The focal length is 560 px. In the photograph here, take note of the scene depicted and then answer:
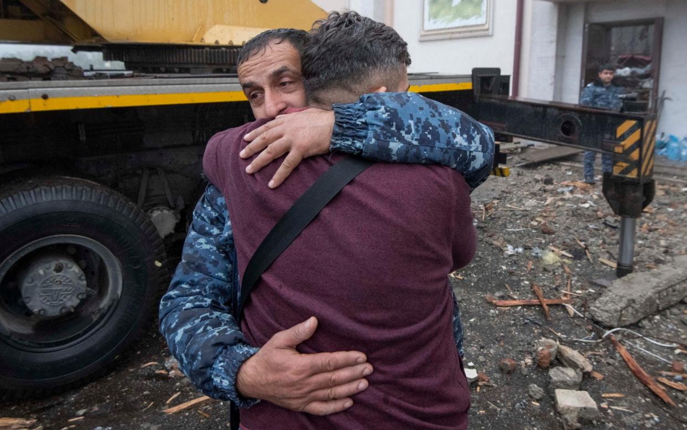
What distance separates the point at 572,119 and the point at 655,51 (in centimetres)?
742

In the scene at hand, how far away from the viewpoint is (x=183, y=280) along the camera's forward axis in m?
1.37

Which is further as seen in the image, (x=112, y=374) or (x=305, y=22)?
(x=305, y=22)

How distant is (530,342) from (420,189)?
2.89m

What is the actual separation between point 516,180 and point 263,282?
778 centimetres

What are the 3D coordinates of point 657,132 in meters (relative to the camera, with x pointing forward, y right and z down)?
(10.36, 5.83, -1.53)

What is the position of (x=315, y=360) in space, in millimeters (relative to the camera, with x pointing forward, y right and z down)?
(1127, -57, 293)

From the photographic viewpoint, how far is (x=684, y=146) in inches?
394

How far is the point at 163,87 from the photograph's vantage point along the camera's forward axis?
10.5 feet

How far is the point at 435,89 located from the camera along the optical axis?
4.54 m

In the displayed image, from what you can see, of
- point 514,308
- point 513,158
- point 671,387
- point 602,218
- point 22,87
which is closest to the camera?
point 22,87

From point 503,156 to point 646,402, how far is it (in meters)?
2.71

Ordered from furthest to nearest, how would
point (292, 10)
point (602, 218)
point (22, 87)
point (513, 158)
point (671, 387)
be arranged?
1. point (513, 158)
2. point (602, 218)
3. point (292, 10)
4. point (671, 387)
5. point (22, 87)

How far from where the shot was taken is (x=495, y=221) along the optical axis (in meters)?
6.29

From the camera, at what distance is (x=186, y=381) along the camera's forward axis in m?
3.38

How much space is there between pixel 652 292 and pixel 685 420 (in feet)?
4.07

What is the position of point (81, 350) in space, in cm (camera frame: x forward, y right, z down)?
(315, -148, 76)

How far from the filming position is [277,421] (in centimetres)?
121

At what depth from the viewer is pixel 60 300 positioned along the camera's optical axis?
3.08 metres

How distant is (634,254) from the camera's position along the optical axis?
5.38 meters

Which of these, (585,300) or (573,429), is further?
(585,300)

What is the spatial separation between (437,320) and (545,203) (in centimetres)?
629

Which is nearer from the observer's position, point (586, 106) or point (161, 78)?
point (161, 78)
